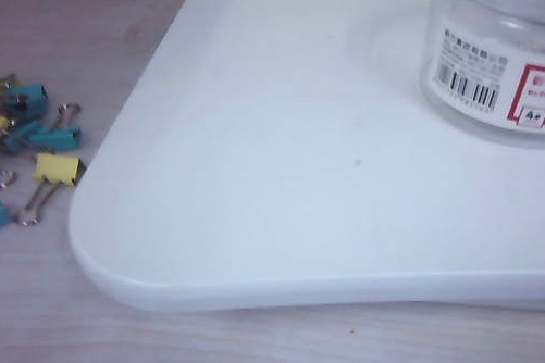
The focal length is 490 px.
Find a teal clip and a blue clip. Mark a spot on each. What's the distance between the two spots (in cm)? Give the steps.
Teal clip: at (57, 138), depth ~ 28.3 cm
Blue clip: at (31, 109), depth ~ 29.5 cm
Offset across the image ~ 2.9 cm
Depth offset = 29.5 - 28.3 = 1.2 cm
Straight-line distance = sqrt(offset across the image**2 + depth offset**2) = sqrt(2.9**2 + 1.2**2) = 3.1 cm
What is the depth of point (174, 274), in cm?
18.2
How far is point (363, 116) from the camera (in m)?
0.244
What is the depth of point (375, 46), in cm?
28.9
